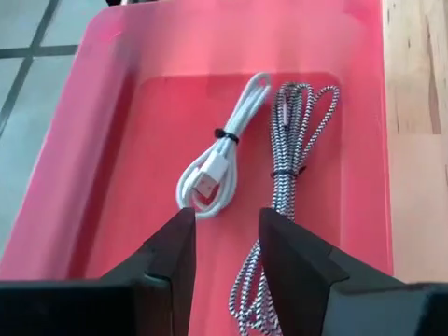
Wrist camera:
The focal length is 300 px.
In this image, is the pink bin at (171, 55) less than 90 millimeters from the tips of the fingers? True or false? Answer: false
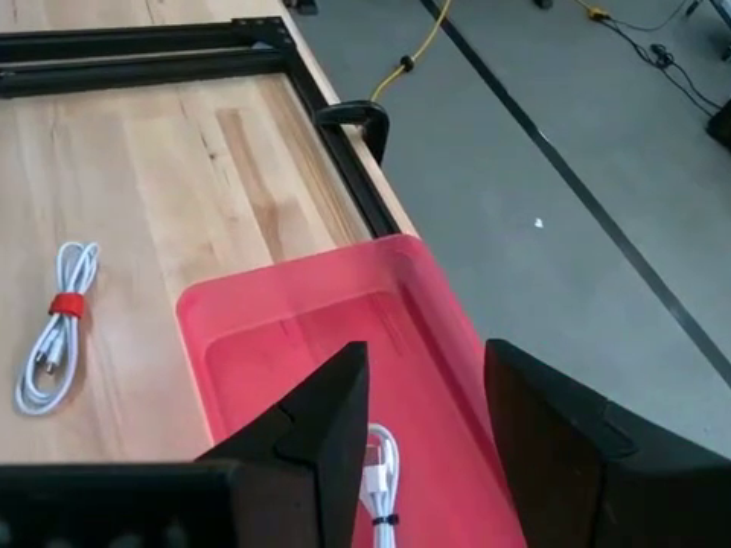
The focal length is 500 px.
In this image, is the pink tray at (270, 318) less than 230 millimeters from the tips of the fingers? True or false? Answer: false
